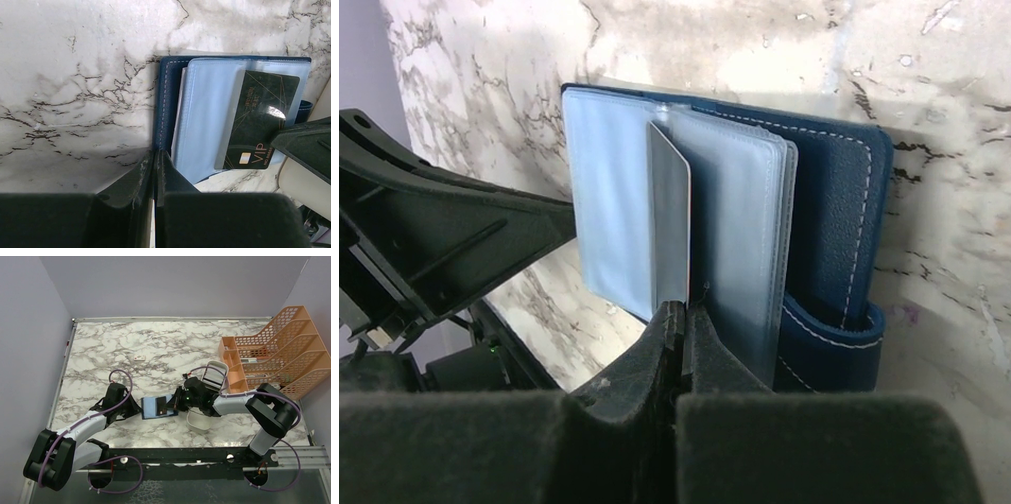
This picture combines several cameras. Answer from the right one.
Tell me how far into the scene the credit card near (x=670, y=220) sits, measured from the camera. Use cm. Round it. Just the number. 15
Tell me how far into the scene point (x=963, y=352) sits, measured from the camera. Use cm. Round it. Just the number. 11
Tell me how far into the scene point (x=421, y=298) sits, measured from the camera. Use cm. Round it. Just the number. 21
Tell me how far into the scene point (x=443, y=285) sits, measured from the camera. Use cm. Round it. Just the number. 22
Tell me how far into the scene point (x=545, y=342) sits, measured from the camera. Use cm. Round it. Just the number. 35
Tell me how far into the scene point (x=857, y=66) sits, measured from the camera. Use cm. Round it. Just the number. 11
